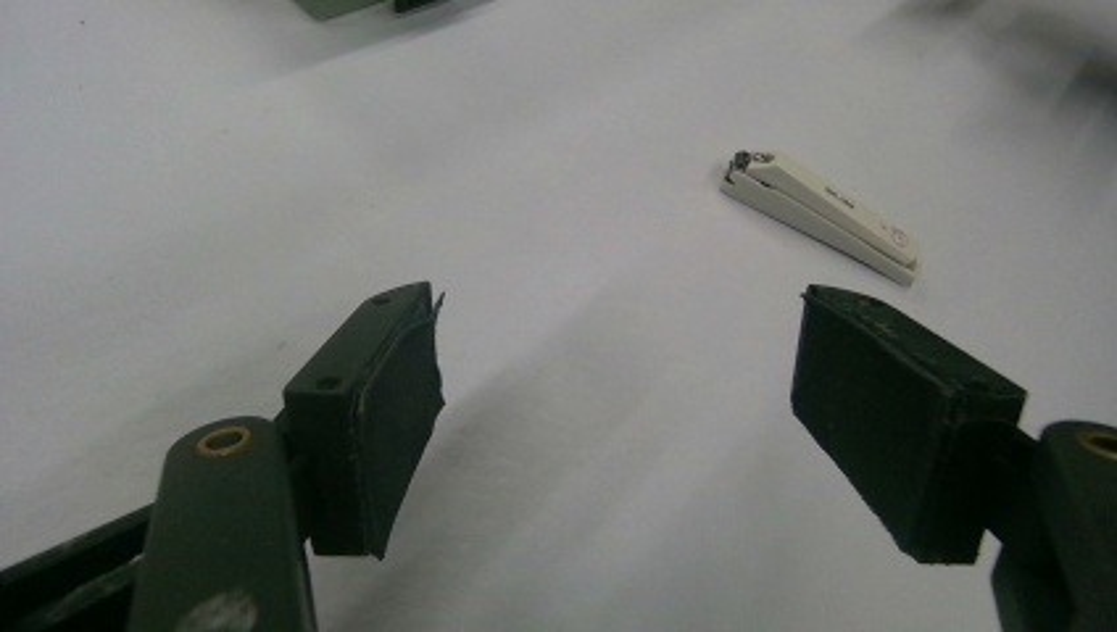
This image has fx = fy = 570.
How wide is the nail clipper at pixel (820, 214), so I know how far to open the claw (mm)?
15
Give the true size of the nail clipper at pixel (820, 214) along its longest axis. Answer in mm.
68
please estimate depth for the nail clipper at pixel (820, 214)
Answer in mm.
180
